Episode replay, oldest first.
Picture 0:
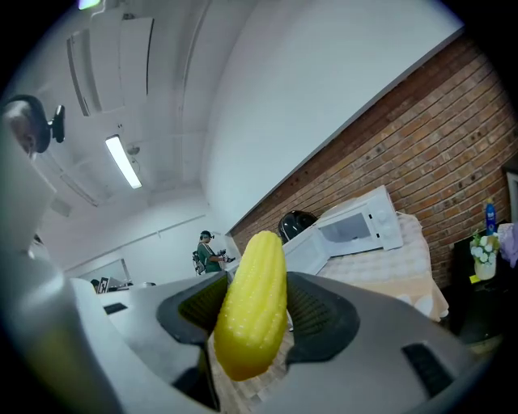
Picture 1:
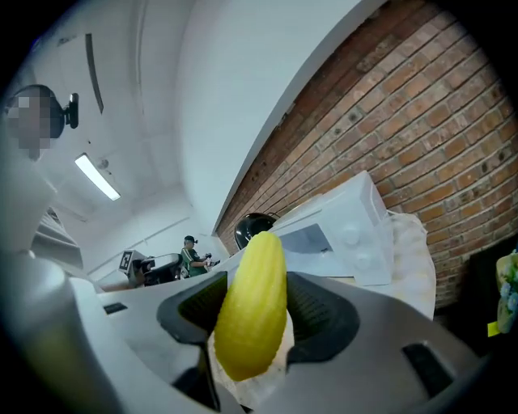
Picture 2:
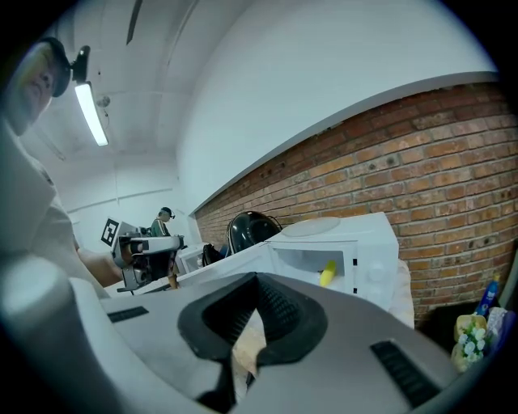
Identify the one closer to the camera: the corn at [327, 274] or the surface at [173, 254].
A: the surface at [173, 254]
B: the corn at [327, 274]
A
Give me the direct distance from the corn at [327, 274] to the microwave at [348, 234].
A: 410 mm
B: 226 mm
B
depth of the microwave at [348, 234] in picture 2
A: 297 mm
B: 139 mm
A
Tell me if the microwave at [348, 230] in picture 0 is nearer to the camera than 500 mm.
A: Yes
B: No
B
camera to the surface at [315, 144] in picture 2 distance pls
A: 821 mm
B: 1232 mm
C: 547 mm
C
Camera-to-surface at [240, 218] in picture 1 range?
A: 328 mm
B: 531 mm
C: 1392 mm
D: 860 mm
C
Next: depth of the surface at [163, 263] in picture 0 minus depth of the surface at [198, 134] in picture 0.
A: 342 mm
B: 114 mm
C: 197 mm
A
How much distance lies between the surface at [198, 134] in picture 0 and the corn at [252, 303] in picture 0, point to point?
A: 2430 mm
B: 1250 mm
A
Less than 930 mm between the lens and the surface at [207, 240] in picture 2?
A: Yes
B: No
B
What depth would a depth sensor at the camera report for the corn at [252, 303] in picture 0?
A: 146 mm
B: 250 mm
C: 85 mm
C
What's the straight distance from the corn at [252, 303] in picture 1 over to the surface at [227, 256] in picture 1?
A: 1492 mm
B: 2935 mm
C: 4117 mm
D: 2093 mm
B
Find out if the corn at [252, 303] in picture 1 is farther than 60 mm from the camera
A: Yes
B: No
A
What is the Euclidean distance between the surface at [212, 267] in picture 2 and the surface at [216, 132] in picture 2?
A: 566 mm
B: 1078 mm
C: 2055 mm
B
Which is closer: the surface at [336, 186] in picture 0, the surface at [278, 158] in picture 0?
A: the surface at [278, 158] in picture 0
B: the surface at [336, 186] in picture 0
B
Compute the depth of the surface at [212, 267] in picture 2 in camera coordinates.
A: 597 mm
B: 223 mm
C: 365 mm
C
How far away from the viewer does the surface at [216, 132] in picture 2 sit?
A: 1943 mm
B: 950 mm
B
